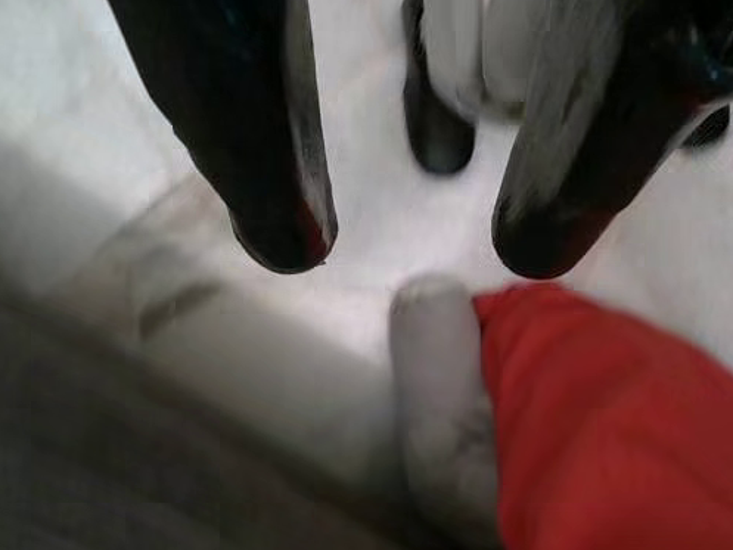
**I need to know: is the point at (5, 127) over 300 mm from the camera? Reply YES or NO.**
YES

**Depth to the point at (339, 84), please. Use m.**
It's about 0.613 m away.

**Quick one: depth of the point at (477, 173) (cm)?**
Around 61.6 cm.

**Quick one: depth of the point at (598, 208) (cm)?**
About 7.3 cm.

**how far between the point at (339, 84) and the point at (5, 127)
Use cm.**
I get 34.1 cm.

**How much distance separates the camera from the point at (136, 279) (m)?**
Around 0.630 m.

